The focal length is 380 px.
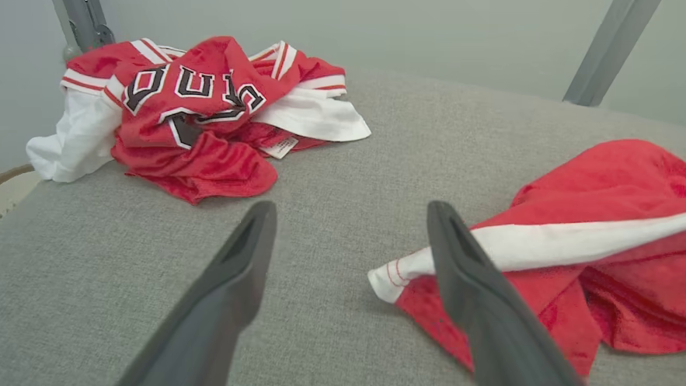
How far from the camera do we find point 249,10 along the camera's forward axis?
2.413ft

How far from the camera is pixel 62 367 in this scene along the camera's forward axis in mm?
194

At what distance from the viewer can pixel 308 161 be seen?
1.028 feet

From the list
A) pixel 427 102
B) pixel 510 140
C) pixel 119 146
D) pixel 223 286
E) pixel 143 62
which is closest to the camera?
pixel 223 286

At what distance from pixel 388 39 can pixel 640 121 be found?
1.461 ft

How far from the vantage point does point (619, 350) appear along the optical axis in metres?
0.217

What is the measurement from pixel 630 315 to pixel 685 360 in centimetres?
4.5

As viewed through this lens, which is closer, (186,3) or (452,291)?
(452,291)

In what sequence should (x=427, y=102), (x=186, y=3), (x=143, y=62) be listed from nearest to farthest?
(x=143, y=62) < (x=427, y=102) < (x=186, y=3)

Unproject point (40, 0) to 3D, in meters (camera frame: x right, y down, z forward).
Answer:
(-0.508, -0.324, 0.612)

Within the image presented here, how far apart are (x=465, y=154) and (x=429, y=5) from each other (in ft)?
1.506

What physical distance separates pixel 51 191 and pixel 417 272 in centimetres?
28.5

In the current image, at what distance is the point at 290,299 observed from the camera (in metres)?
0.227

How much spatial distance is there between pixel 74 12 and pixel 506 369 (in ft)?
3.094

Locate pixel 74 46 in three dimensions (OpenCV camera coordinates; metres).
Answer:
(-0.513, -0.282, 0.709)

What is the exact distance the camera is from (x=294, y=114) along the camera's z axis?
1.021 feet

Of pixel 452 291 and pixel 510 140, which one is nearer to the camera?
pixel 452 291

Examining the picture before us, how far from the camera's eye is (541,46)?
691mm

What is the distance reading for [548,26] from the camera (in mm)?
667

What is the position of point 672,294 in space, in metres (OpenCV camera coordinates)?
(0.185, 0.057, 0.208)

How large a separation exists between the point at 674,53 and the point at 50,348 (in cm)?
94.4

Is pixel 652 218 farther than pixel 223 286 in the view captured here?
Yes

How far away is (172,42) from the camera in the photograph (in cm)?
80.5
